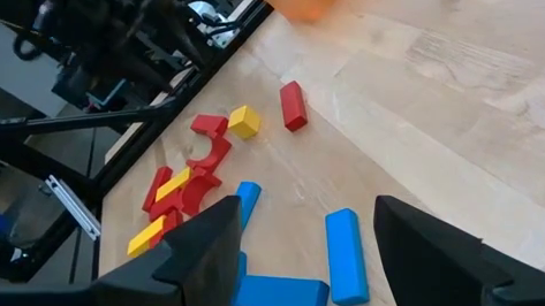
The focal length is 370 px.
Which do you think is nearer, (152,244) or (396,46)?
(396,46)

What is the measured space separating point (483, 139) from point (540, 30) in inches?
4.30

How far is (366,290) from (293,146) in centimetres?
20.1

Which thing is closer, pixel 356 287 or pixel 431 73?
pixel 356 287

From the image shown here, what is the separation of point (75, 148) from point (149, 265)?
4149 millimetres

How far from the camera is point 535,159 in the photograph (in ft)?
0.817

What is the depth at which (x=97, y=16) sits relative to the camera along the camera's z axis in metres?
0.365

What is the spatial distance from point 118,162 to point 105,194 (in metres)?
0.074

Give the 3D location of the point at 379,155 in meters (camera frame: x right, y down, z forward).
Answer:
(0.099, 0.003, 0.342)

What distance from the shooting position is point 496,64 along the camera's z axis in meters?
0.310

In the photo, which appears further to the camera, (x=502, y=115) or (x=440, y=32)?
(x=440, y=32)

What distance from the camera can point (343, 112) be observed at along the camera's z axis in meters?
0.409

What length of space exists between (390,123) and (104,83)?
0.318 metres

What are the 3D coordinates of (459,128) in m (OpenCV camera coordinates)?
(0.153, -0.020, 0.301)

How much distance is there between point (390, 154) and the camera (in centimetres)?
33.5

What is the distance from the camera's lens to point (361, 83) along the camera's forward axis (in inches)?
16.38

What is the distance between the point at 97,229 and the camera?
0.691m

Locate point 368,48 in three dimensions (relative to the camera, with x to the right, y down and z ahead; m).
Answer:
(0.115, -0.125, 0.442)

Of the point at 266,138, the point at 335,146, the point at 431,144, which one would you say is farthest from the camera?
the point at 266,138

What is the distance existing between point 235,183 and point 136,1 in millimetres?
240

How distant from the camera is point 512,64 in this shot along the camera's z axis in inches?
11.76

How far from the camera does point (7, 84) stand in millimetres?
4524

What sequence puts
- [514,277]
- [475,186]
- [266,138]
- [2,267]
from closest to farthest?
[514,277] → [475,186] → [266,138] → [2,267]
